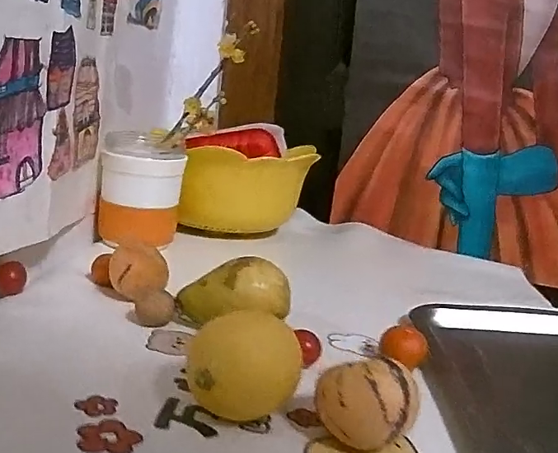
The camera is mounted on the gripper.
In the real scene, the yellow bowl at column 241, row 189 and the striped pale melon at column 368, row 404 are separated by 0.397 meters, point to point.
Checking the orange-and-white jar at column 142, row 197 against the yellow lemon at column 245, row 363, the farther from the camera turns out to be the orange-and-white jar.
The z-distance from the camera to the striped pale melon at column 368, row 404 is 0.270 meters.
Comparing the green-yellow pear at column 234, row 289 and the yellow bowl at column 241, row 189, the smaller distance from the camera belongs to the green-yellow pear.
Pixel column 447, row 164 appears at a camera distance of 1.047 meters.
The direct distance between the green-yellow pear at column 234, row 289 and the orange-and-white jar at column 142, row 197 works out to 0.212 meters.
